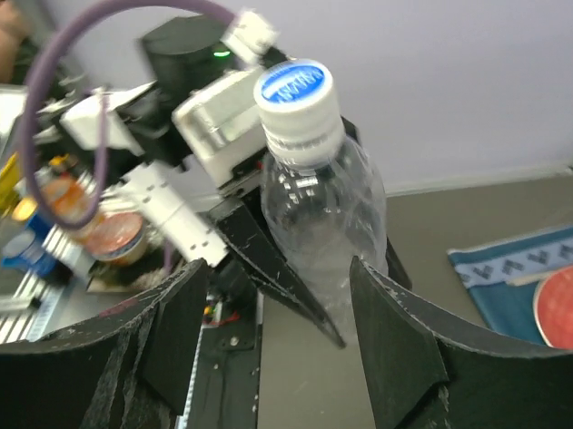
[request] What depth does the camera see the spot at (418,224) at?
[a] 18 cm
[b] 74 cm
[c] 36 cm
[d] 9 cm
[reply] b
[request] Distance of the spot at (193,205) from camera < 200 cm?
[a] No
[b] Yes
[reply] b
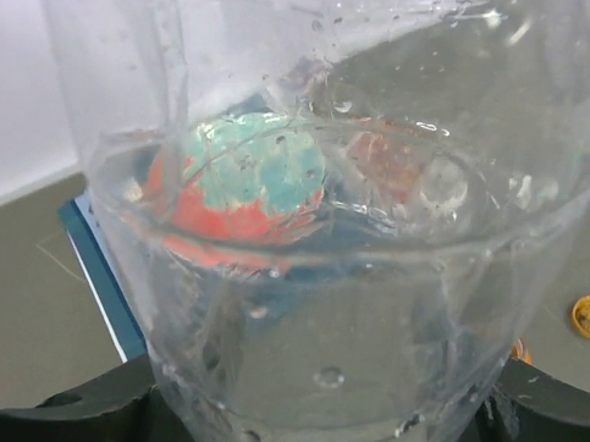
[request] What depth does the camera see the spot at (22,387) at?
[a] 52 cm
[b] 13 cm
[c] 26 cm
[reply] a
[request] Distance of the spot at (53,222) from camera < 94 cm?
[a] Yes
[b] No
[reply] a
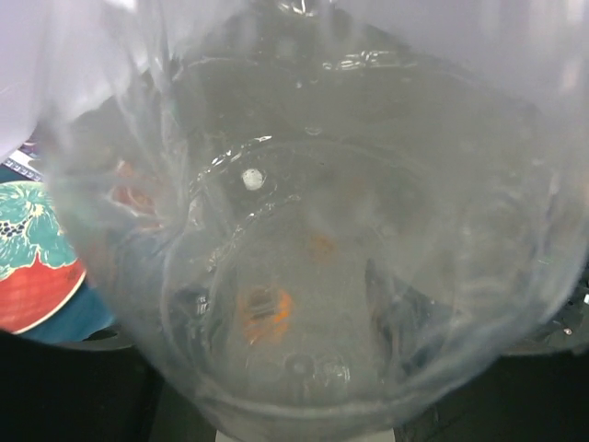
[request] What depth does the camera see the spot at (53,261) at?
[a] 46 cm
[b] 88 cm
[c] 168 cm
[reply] a
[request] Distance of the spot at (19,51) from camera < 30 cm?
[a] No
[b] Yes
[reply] a
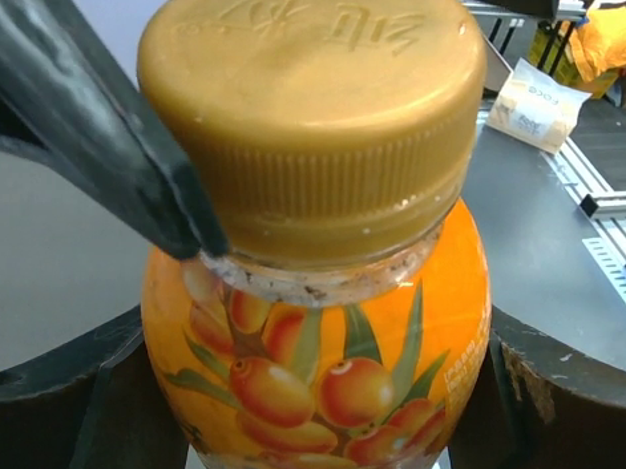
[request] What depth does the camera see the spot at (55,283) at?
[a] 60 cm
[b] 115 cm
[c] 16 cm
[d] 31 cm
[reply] a
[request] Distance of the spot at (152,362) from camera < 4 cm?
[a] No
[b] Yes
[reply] a
